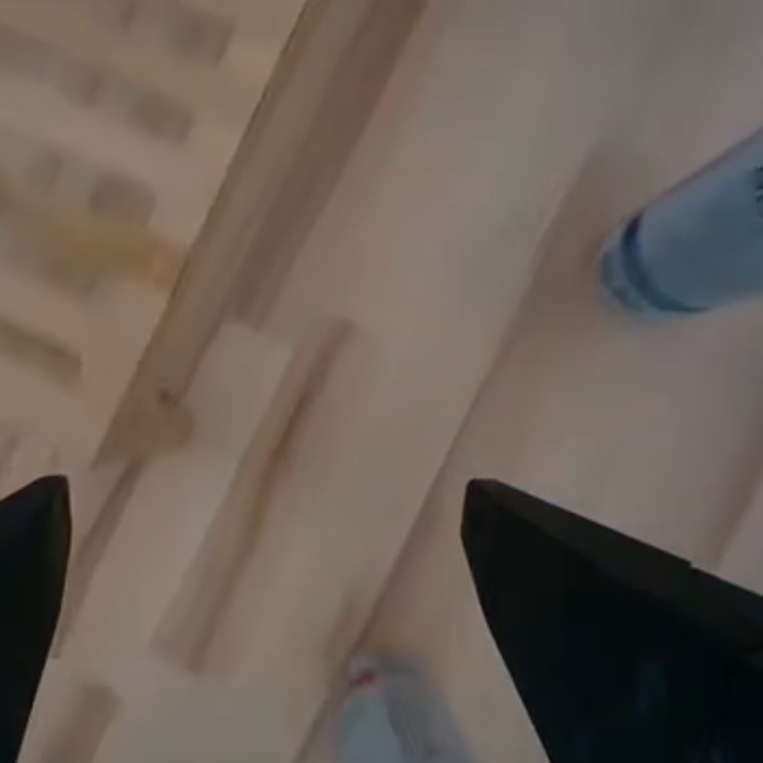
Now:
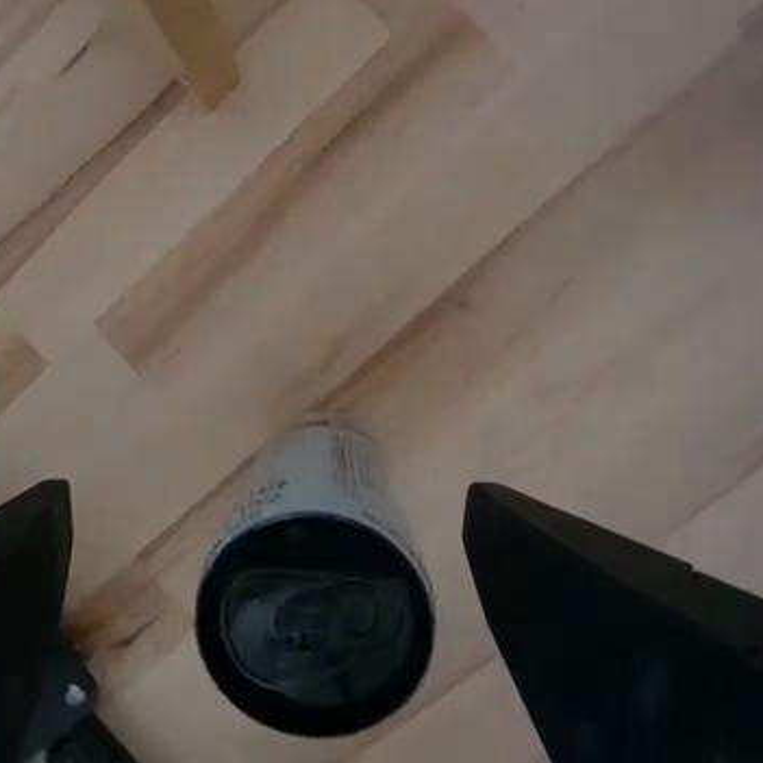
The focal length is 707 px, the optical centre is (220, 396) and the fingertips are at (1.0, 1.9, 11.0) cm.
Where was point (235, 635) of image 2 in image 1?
out of view
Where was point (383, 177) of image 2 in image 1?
[331, 453]
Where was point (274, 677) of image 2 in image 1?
out of view
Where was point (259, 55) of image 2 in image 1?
[201, 398]
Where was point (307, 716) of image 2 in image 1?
out of view
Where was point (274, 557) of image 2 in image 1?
out of view
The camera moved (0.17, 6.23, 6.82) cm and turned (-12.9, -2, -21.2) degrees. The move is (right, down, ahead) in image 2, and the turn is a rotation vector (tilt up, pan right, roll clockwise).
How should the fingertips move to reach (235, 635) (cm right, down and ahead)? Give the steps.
In image 1: out of view, so can't triangulate
Depth: about 16.6 cm
Right of the camera = (x - centre x) * depth / focal length = (235 - 220) * 16.6 / 707 = 0.4 cm
Down from the camera = (y - centre y) * depth / focal length = (635 - 396) * 16.6 / 707 = 5.6 cm
From the fingertips = (right, down, depth) - fingertips = (0.4, 5.6, 16.6) - (1.0, 1.9, 11.0) = (-0.6, 3.7, 5.6) cm
Between the fingers? no
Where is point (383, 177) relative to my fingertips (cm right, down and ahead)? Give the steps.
In image 1: (331, 453)
Lens distortion: small
Without the rotation = (331, 453) rotated by (12.9, 2, 21.2) degrees = (357, 338)
Shift in y = 338 - 177 = 161 px
Pixels from centre = 338 - 396 = -58 px
Depth = (focal length * move down - pixels from centre * move ahead) / shift = (707 * 6.23 - (-58) * 6.82) / 161 = (4404.61 - (-395.56)) / 161 = 4800.17 / 161 = 29.8 cm
Right of the camera = (x - centre x) * depth / focal length = (383 - 220) * 29.8 / 707 = 6.9 cm
Down from the camera = (y - centre y) * depth / focal length = (177 - 396) * 29.8 / 707 = -9.2 cm
From the fingertips = (right, down, depth) - fingertips = (6.9, -9.2, 29.8) - (1.0, 1.9, 11.0) = (5.9, -11.1, 18.8) cm
Between the fingers? no
